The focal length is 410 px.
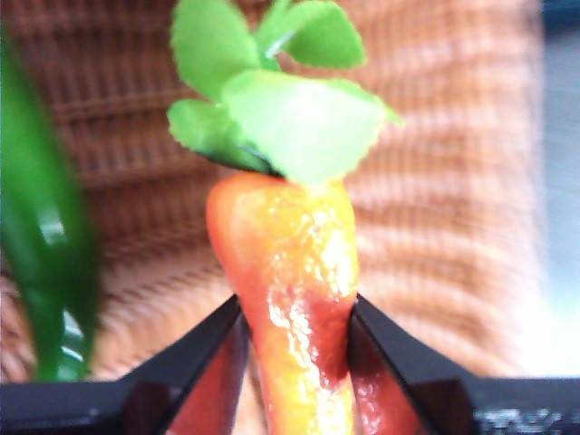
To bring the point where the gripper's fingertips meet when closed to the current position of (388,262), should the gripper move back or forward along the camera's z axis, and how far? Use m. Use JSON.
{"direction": "forward", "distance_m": 0.040}

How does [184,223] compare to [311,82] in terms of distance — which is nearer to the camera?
[311,82]

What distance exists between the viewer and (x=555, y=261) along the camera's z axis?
229 mm

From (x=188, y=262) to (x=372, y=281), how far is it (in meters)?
0.07

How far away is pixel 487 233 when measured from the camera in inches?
5.40

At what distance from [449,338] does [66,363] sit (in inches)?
5.02

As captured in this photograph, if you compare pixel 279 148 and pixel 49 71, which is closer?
pixel 279 148

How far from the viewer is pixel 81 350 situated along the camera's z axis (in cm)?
11.4

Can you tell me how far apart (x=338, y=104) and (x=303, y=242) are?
1.26 inches

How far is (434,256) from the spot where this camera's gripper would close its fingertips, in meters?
0.06

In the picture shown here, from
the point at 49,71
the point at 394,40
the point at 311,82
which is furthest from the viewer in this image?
the point at 394,40

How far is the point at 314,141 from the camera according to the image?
0.09 meters

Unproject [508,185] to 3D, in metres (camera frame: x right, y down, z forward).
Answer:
(0.069, -0.011, 0.135)

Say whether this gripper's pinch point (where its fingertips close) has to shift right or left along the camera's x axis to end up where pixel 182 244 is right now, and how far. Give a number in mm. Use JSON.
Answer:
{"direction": "left", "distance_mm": 41}

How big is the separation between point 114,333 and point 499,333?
0.13 meters

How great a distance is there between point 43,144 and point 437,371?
0.331ft

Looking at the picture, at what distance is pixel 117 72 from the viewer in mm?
126

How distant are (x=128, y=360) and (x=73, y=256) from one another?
0.05 metres

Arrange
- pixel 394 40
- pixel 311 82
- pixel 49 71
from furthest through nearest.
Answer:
pixel 394 40
pixel 49 71
pixel 311 82

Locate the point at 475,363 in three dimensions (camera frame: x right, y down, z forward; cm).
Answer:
(6.5, 5.3, 15.1)

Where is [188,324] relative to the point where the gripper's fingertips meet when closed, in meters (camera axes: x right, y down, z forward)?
(-0.040, 0.009, 0.027)

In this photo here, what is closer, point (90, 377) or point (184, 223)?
point (90, 377)

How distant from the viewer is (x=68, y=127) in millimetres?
122

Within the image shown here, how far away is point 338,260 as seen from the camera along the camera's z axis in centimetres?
9.7

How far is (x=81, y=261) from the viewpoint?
10.9 cm

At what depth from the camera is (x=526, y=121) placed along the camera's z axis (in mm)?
131

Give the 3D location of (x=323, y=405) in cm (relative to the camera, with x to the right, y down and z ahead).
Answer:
(0.5, 3.8, 8.3)
